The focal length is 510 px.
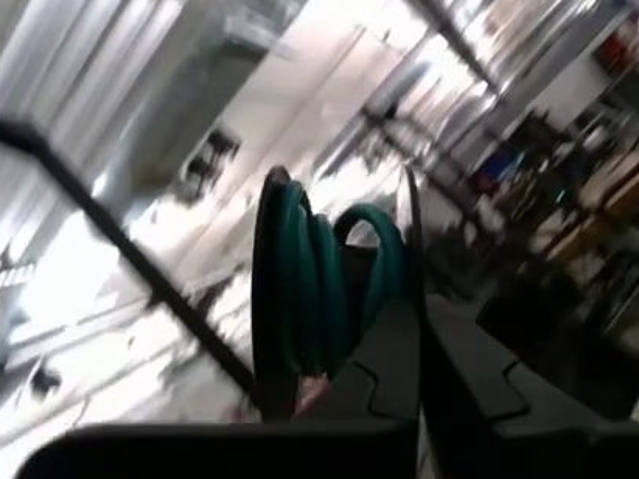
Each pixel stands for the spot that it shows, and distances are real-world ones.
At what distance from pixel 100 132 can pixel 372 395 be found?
2.362m

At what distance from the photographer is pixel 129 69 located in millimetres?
2086

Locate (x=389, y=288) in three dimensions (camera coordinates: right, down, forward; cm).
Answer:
(1.5, 1.0, 10.5)

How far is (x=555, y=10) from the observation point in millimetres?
4118

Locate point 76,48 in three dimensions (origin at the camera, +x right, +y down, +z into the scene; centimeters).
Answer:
(-85.9, -68.1, 186.9)

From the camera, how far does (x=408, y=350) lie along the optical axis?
0.073 m

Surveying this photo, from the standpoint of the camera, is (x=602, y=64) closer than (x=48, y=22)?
No

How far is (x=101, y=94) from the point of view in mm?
2074

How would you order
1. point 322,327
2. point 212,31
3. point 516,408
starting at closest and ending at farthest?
point 516,408, point 322,327, point 212,31

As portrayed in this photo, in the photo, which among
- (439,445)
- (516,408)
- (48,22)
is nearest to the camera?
(516,408)

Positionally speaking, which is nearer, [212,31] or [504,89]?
[212,31]

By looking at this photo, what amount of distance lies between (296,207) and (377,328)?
4.1cm

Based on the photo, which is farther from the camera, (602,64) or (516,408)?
(602,64)

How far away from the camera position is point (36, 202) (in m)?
2.304

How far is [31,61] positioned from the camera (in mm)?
1800

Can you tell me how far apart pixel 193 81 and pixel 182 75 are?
74 millimetres

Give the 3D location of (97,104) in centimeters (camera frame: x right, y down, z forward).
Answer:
(-87.9, -53.8, 209.1)

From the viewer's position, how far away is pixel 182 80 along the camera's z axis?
7.536 ft

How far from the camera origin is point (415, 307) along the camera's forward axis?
0.297 feet

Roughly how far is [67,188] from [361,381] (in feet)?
3.031

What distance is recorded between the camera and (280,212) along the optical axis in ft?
0.369

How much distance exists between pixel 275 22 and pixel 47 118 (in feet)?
3.623

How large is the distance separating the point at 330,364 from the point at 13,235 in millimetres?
2598
